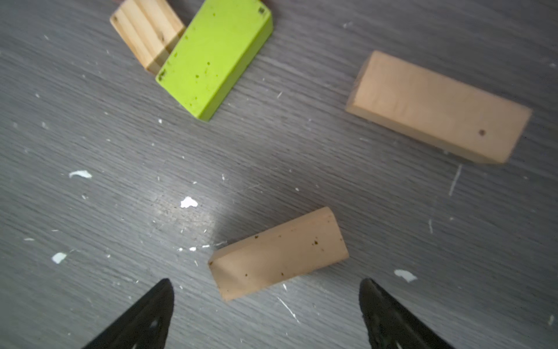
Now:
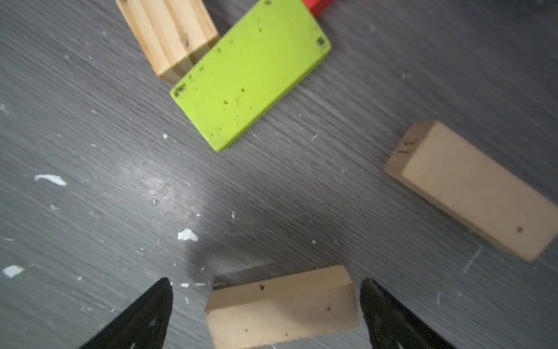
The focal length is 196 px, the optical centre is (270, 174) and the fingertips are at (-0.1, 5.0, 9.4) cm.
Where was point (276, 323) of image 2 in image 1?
[271, 264]
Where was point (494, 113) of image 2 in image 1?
[437, 38]
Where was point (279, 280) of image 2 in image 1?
[272, 229]
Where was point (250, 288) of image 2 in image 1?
[246, 240]
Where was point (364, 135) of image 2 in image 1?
[321, 84]
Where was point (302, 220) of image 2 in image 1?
[283, 171]
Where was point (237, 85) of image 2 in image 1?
[203, 61]
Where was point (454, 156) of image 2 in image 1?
[396, 77]
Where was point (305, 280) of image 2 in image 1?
[293, 222]
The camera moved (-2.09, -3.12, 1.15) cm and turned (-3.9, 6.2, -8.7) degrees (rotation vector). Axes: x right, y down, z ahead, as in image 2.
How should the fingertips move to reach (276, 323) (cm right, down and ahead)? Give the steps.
In image 1: (271, 264)
Lens distortion: small
Corrected for the turn = (271, 264) rotated by (3.9, -6.2, 8.7) degrees = (238, 247)
Shift in y = 247 - 323 = -76 px
Pixels from centre = 247 - 174 = 73 px
Depth = (focal length * move down - pixels from centre * move ahead) / shift = (196 * (-3.12) - 73 * 1.15) / (-76) = (-611.52 - 83.95) / (-76) = -695.47 / (-76) = 9.2 cm
Right of the camera: about 0.3 cm
Down from the camera: about 6.5 cm
Offset = (right, down, depth) - fingertips = (0.3, 6.5, 9.2) - (-0.1, 5.0, 9.4) = (0.4, 1.5, -0.2) cm
If I closed now, would that point be between the fingertips? maybe
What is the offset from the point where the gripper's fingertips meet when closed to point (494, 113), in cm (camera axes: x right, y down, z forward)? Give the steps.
In image 1: (437, 38)
Lens distortion: small
Corrected for the turn = (437, 38) rotated by (3.9, -6.2, 8.7) degrees = (428, 55)
Shift in x = 428 - 494 = -66 px
Pixels from centre = 428 - 270 = 158 px
Depth = (focal length * move right - pixels from centre * move ahead) / shift = (196 * (-2.09) - 158 * 1.15) / (-66) = (-409.64 - 181.7) / (-66) = -591.34 / (-66) = 9.0 cm
Right of the camera: about 10.4 cm
Down from the camera: about -2.6 cm
Offset = (right, down, depth) - fingertips = (10.4, -2.6, 9.0) - (-0.1, 5.0, 9.4) = (10.5, -7.6, -0.4) cm
If I closed now, would that point be between the fingertips? no
